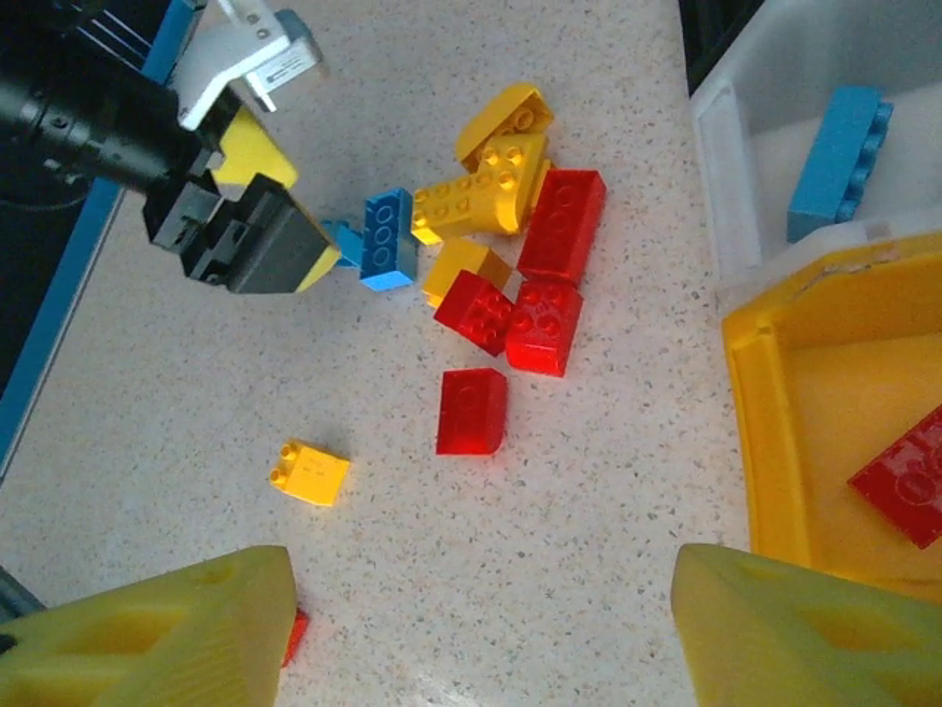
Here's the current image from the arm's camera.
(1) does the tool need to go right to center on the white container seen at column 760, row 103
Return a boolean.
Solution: true
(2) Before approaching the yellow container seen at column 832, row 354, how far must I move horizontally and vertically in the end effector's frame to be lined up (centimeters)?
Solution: It's 15.8 cm right and 3.9 cm down in the gripper's frame.
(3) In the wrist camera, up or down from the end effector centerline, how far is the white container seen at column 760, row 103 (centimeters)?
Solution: Move 6.1 cm up.
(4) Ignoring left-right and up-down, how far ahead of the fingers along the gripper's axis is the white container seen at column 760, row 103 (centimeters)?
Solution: About 23.7 cm along the axis.
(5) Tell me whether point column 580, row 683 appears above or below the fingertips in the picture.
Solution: In the picture, point column 580, row 683 is below the fingertips.
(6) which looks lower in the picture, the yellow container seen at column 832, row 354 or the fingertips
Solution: In the picture, the fingertips appear lower than the yellow container seen at column 832, row 354.
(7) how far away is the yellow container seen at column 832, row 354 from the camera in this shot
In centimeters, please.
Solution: The depth is 25.5 cm.
